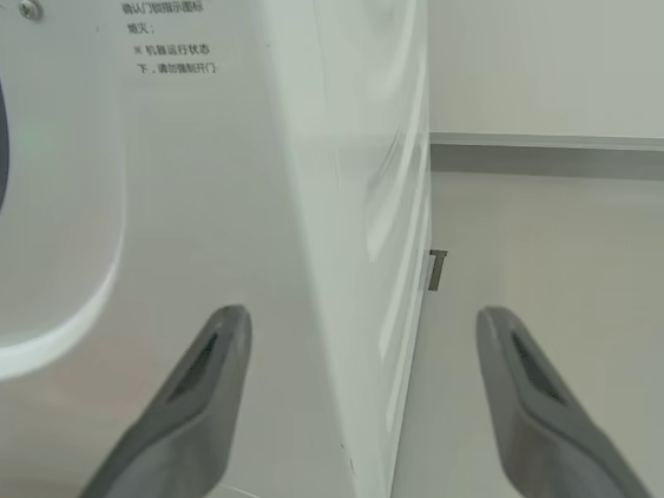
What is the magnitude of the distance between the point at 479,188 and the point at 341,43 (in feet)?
2.36

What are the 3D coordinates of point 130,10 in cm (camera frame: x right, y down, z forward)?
(-7.0, -8.1, 20.6)

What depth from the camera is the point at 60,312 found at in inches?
13.47

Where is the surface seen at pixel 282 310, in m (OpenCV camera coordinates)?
(-0.026, 0.030, 0.283)

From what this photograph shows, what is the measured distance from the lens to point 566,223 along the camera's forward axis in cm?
86.8

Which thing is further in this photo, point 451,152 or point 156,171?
point 451,152

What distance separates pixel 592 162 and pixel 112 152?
916 mm

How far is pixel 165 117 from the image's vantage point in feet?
0.75

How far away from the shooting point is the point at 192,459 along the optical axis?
0.08m

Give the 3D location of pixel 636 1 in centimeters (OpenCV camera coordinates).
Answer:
(39.4, -32.1, 78.3)

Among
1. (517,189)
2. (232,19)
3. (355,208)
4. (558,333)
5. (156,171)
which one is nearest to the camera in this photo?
(232,19)

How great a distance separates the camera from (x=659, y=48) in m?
0.81

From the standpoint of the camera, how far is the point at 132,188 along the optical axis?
0.824ft

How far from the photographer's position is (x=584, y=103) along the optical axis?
0.87 meters

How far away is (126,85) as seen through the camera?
0.22 meters

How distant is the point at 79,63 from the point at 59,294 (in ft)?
0.49

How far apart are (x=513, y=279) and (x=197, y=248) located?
0.60 m

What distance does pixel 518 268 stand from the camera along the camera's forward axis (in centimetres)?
79.9

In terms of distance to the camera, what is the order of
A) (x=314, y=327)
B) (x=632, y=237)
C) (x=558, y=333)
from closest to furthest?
(x=314, y=327) < (x=558, y=333) < (x=632, y=237)

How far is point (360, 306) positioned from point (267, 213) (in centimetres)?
13.2

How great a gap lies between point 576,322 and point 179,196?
595 mm

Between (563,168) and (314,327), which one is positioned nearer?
(314,327)

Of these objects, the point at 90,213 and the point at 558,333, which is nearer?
the point at 90,213
